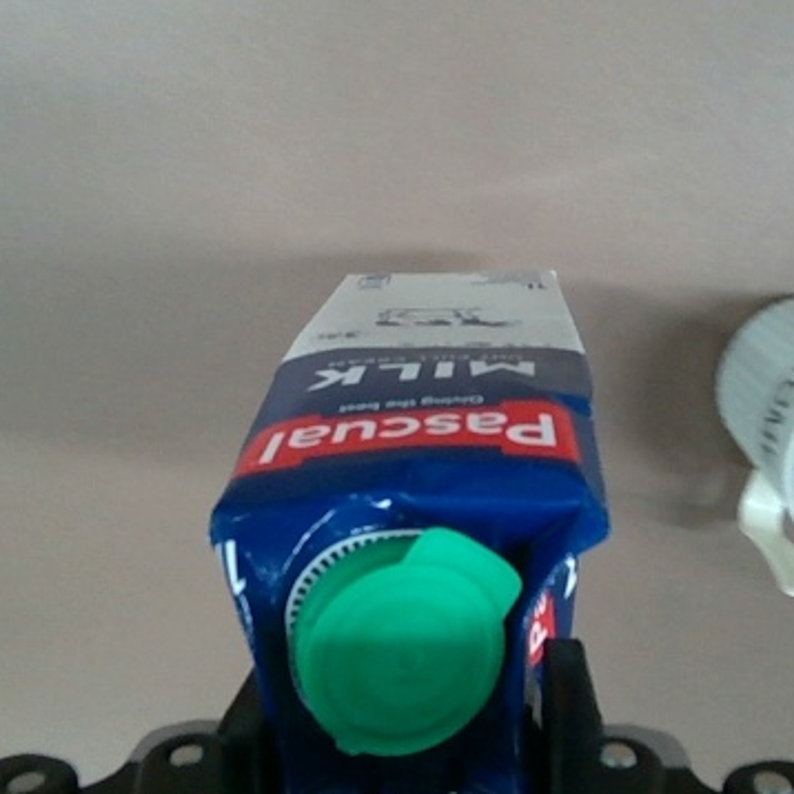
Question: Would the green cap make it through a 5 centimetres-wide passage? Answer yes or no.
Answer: yes

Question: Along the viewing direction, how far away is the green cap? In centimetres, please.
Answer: 12.0

